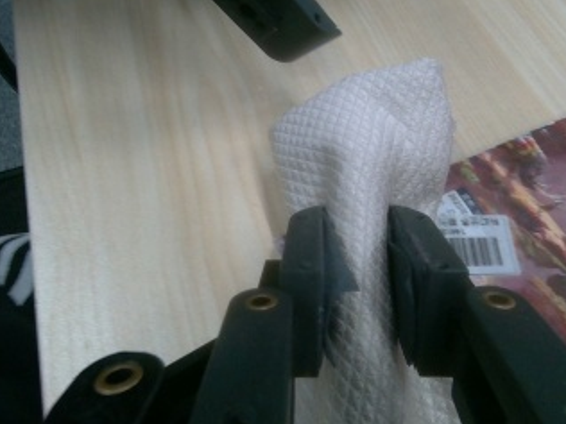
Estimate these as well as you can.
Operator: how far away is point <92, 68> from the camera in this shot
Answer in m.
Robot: 0.159 meters
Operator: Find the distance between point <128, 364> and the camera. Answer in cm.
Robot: 6.1 centimeters
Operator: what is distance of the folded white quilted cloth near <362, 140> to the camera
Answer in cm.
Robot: 9.4 centimeters
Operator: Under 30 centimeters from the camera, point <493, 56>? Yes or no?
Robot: Yes
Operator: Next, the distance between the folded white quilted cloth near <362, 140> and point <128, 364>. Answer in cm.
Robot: 6.8 centimeters
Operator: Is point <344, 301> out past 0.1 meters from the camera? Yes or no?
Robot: No
